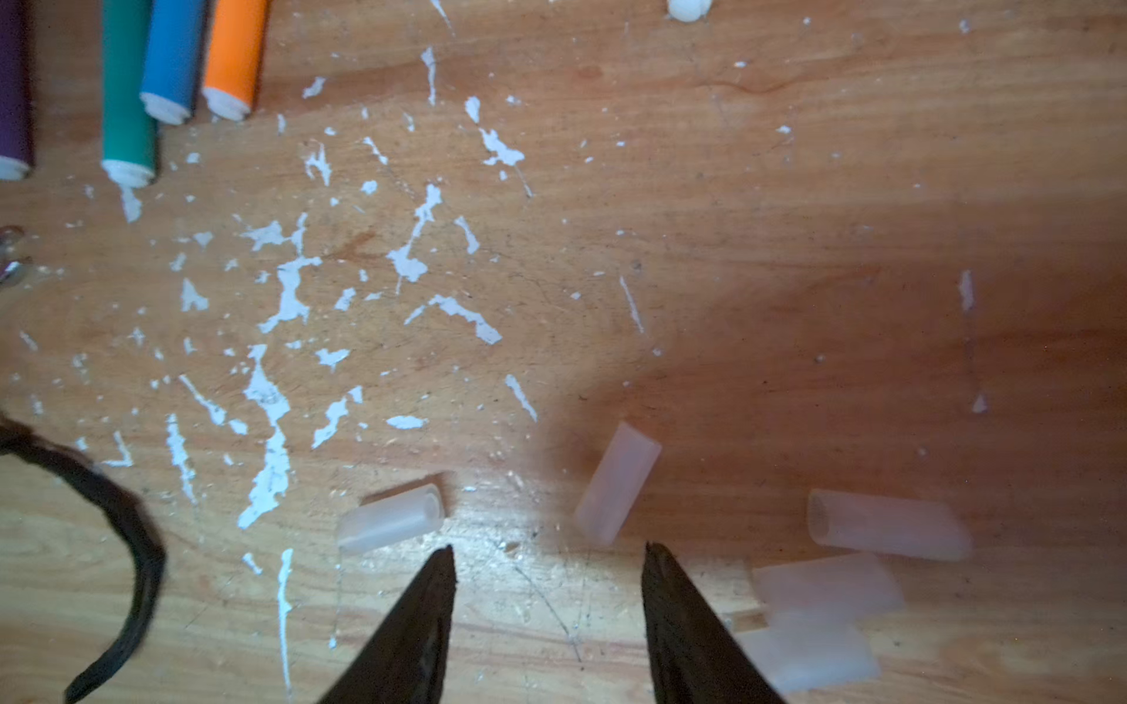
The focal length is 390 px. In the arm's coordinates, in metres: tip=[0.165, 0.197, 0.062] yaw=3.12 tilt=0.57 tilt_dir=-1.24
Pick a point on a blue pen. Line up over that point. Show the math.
Blue pen: pixel (174, 74)
Spot straight below the gripper: (575, 500)
Offset right in the image ~ -0.170 m
Offset up in the image ~ 0.162 m
Image right, in the arm's axes = (cos(yaw), sin(yaw)) = (cos(3.12), sin(3.12)) = (-1.000, 0.022)
Image up, in the arm's axes = (-sin(yaw), cos(yaw)) = (-0.022, -1.000)
Move = offset right * image right + offset up * image up = -0.170 * (-1.000, 0.022) + 0.162 * (-0.022, -1.000) = (0.166, -0.166) m
Goal = tip + move = (0.165, 0.197) + (0.166, -0.166) = (0.331, 0.031) m
Distance to move = sqrt(0.166**2 + (-0.166)**2) = 0.235 m
Already lined up (within 0.02 m)? 0.235 >= 0.02, so no
